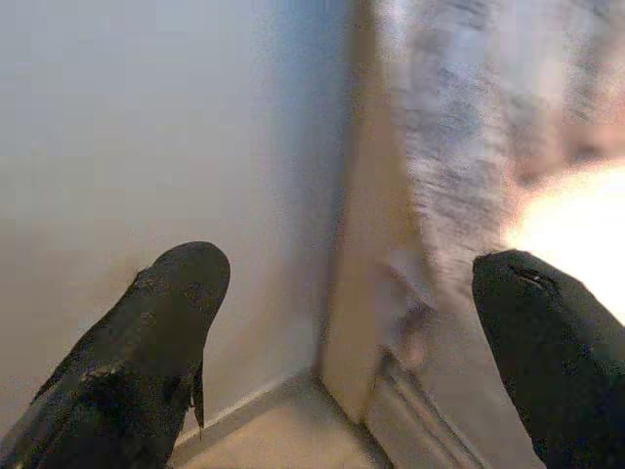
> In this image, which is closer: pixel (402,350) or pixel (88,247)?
Pixel (88,247)
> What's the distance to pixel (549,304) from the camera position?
2.8 in
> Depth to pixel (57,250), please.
14.9 in
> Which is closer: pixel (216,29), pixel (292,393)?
Pixel (216,29)
